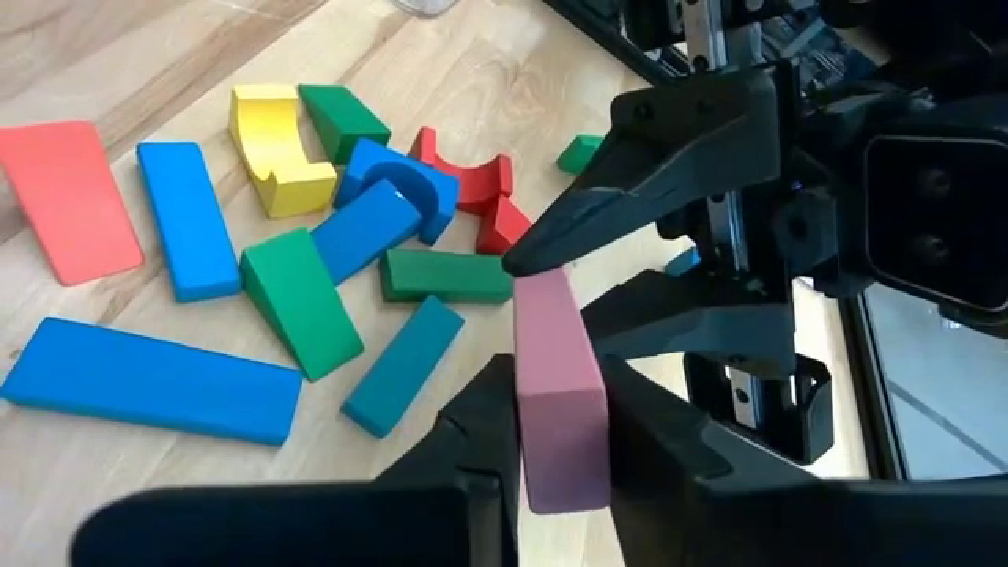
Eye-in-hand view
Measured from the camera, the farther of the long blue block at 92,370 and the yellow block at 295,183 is the yellow block.
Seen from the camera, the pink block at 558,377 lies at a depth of nine centimetres.
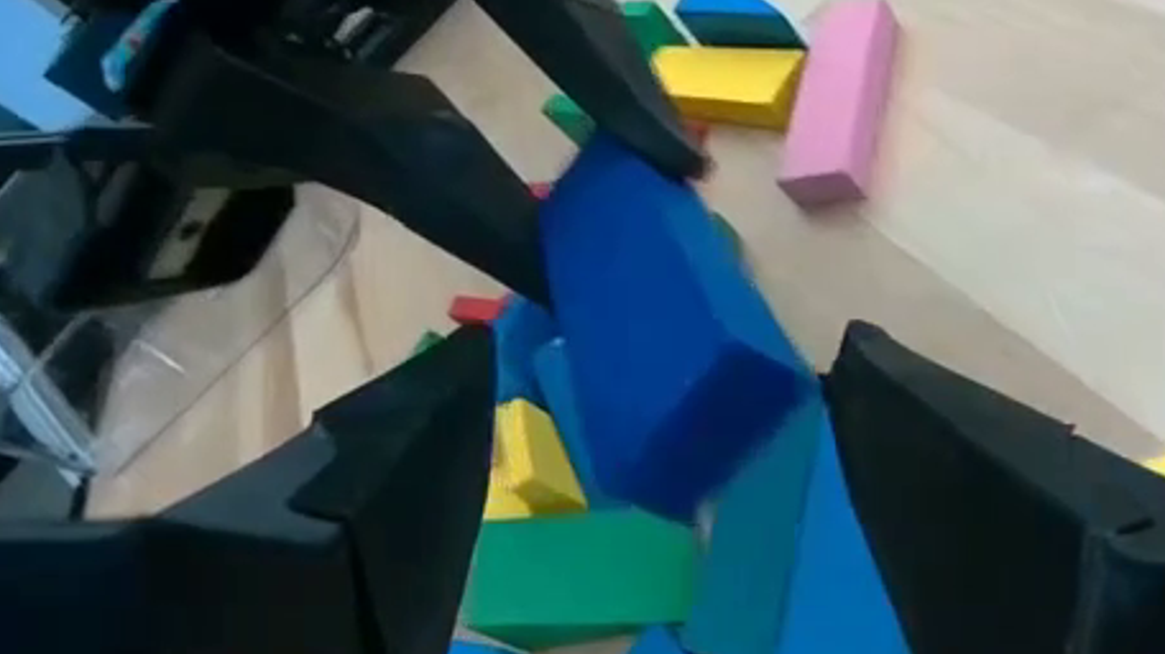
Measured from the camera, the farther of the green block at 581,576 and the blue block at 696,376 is the green block.
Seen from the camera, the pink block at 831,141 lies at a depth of twenty-six centimetres.
